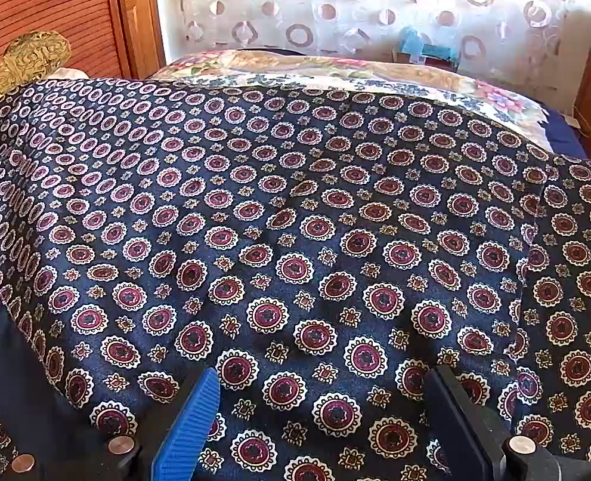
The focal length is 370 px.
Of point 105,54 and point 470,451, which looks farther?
point 105,54

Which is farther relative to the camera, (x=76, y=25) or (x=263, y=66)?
(x=263, y=66)

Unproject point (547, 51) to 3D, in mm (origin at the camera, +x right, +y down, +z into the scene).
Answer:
(1305, -1067, 1467)

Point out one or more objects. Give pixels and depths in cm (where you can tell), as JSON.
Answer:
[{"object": "floral bedspread", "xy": [336, 74], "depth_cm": 119.2}, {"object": "patterned navy cloth", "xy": [299, 253]}]

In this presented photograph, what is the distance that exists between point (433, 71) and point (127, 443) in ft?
4.949

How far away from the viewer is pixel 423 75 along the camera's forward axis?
4.025ft

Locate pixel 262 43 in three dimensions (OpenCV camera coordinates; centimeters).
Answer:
(-20.9, -117.5, 199.2)

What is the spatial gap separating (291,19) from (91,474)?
221.8cm

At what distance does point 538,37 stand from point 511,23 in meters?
0.168

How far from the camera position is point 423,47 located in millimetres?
1668

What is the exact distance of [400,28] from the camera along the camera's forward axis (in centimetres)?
172.4

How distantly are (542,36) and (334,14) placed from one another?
3.703 feet

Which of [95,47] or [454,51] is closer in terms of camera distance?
[95,47]

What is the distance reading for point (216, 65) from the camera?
1264mm

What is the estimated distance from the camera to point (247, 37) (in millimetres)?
1991

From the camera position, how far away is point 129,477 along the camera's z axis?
0.062 m

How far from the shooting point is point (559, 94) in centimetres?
158.4

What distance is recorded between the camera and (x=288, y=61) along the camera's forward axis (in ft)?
4.276
